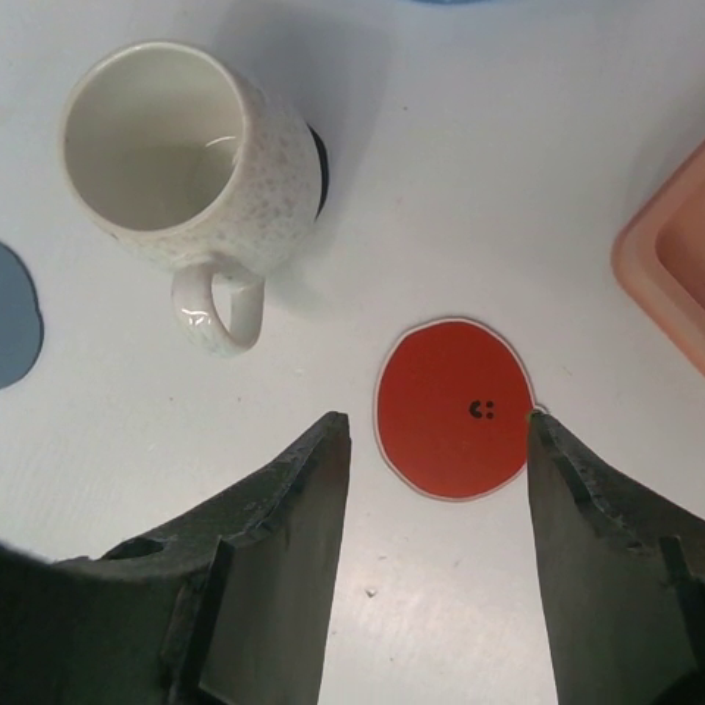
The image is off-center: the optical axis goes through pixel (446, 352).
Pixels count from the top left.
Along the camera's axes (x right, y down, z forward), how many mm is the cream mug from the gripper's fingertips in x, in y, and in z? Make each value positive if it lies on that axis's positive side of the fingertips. (-124, -113, 167)
